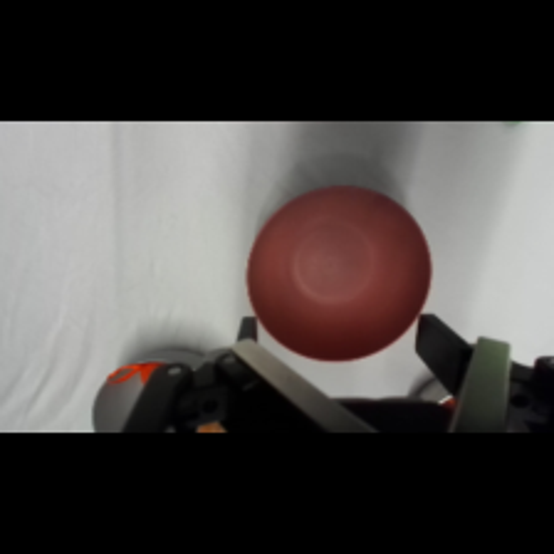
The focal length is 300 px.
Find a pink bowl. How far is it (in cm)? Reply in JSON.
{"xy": [337, 273], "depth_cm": 33.9}
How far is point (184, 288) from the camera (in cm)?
36.1
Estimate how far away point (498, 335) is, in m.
0.354
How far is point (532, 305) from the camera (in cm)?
34.3
